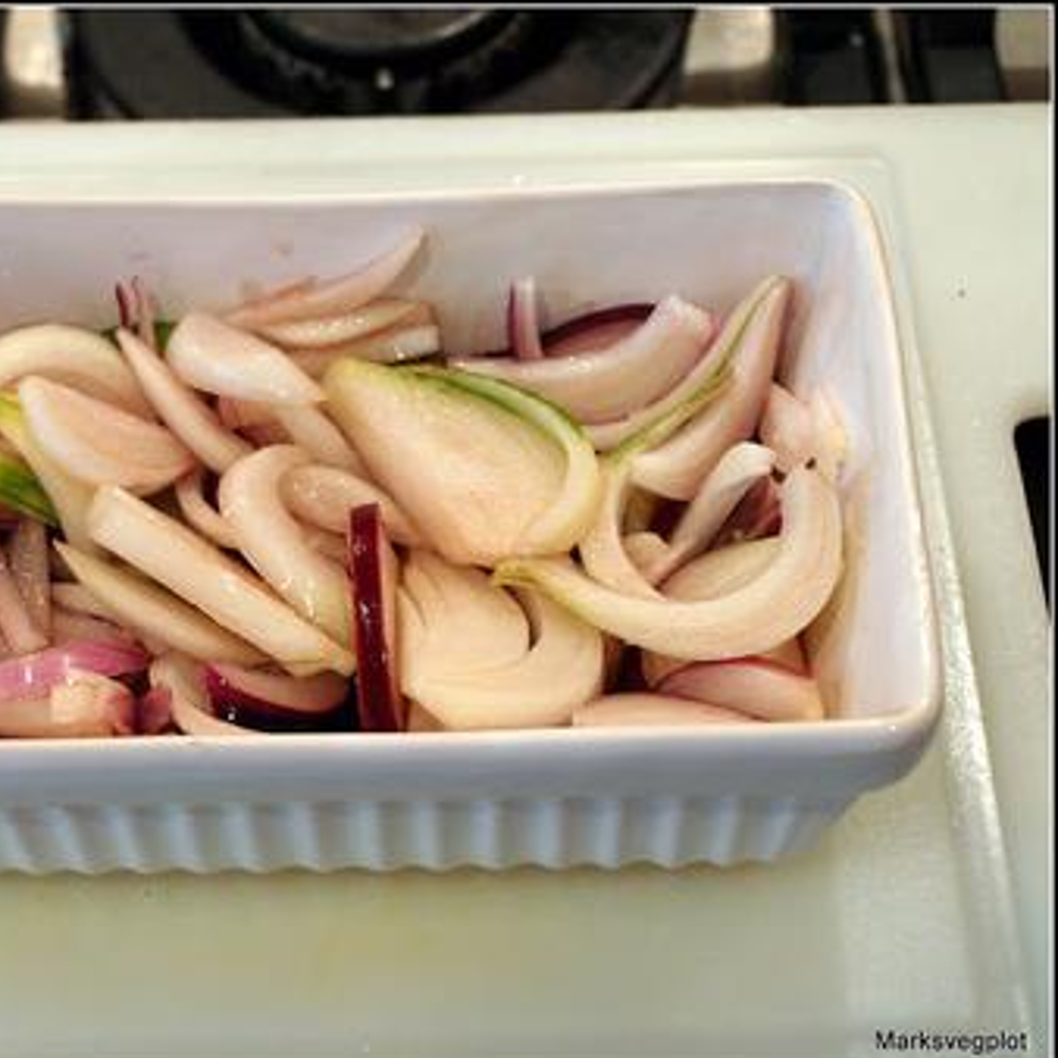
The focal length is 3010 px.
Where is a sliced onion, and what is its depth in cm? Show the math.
Pixel: (727, 611)
Opposite edges: (502, 583), (840, 561)
Apparent size = sqrt((840 - 502)**2 + (583 - 561)**2) = 339 px
Real size ~ 5.2 cm
Depth = focal length * real size / apparent size = 3010 * 5.2 / 339 = 46.2 cm
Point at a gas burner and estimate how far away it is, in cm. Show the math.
Pixel: (374, 61)
Opposite edges: (79, 61), (680, 54)
Apparent size = sqrt((680 - 79)**2 + (61 - 54)**2) = 601 px
Real size ~ 12.5 cm
Depth = focal length * real size / apparent size = 3010 * 12.5 / 601 = 62.6 cm
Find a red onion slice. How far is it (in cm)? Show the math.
Pixel: (615, 367)
Opposite edges: (455, 367), (712, 339)
Apparent size = sqrt((712 - 455)**2 + (367 - 339)**2) = 259 px
Real size ~ 4.3 cm
Depth = focal length * real size / apparent size = 3010 * 4.3 / 259 = 50.0 cm
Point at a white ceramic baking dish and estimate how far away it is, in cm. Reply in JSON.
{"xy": [286, 780], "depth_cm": 43.4}
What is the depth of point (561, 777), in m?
0.434
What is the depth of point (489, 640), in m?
0.462
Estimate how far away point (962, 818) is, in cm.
49.2
